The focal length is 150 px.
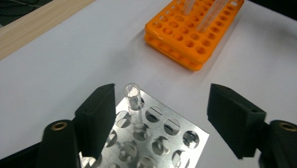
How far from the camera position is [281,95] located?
28.9 centimetres

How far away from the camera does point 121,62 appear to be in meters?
0.283

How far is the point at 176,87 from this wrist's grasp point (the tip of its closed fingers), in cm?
16.4

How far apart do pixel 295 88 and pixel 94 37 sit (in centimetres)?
41.6

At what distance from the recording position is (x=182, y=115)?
0.812 ft

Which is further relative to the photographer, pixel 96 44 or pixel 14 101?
pixel 96 44

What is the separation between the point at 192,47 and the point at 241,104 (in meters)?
0.206

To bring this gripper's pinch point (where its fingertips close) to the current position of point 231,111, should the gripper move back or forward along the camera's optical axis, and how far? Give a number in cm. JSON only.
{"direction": "back", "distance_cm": 3.6}

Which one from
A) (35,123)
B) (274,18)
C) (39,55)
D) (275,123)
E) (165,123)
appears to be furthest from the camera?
(274,18)

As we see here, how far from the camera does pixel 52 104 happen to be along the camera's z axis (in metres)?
0.232

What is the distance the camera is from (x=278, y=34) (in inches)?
14.77

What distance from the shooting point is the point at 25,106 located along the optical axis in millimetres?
226

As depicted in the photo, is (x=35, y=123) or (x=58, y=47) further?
(x=58, y=47)

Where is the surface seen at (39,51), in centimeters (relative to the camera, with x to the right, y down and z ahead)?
(-19.9, -5.9, 27.4)

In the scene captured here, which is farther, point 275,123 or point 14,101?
point 14,101

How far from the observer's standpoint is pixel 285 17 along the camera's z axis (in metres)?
0.410

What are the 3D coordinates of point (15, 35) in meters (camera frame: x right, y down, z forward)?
(-0.275, -0.101, 0.313)

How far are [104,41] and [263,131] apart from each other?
0.292 meters

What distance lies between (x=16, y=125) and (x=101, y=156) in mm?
159

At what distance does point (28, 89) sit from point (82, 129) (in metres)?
0.236

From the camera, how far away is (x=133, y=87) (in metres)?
0.127

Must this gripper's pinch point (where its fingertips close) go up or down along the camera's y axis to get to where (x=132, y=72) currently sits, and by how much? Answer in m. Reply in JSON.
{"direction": "up", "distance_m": 0.027}

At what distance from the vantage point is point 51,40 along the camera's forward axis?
289 millimetres

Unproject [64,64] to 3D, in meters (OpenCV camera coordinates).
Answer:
(-0.147, -0.034, 0.267)

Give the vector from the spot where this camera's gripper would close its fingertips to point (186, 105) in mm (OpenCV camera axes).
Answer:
(55, 31, 144)

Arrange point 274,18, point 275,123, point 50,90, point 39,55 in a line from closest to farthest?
point 275,123, point 50,90, point 39,55, point 274,18

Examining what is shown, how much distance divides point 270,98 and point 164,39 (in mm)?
230
